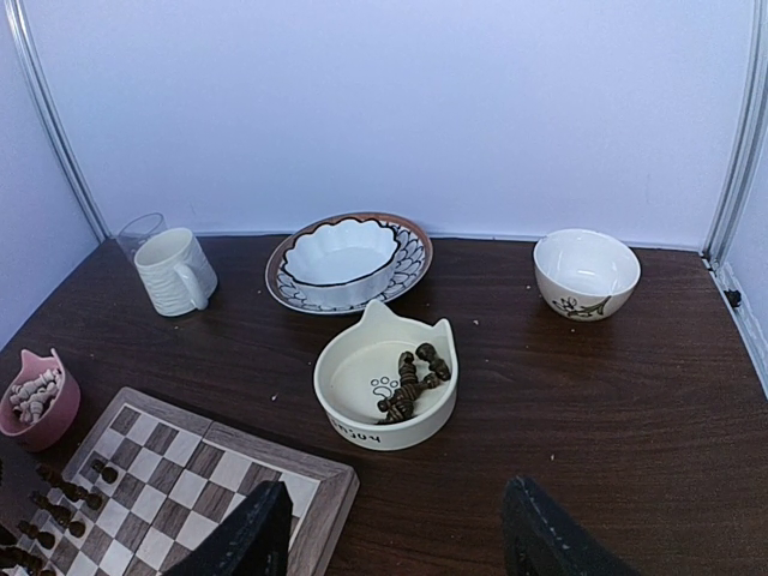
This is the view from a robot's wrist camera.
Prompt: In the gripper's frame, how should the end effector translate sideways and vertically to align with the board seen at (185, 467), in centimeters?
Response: The gripper should go 18.0 cm left and 17.8 cm down.

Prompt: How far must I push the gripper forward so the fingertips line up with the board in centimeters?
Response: Around 14.8 cm forward.

